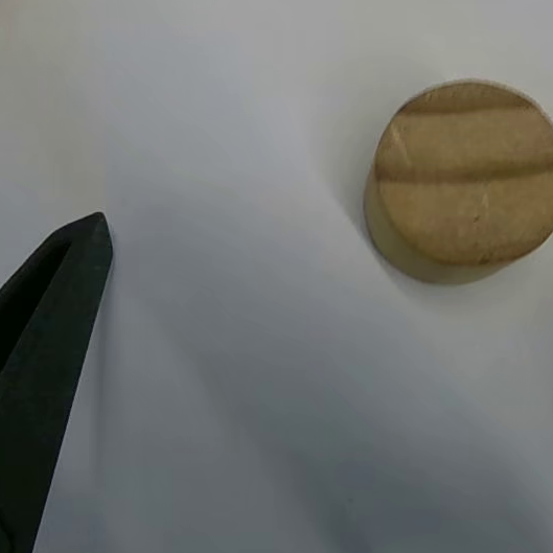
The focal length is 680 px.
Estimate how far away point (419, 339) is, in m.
0.139
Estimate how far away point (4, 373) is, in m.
0.088
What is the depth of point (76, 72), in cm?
14.2
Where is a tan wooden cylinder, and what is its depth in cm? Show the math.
Position in the image: (469, 174)
Edge pixels: (414, 97), (509, 265)
Size in the image = sqrt((509 - 414)^2 + (265 - 97)^2) = 193 px
Physical size: about 3.2 cm
Depth = focal length * physical size / size in the image = 680 * 3.2 / 193 = 11.3 cm
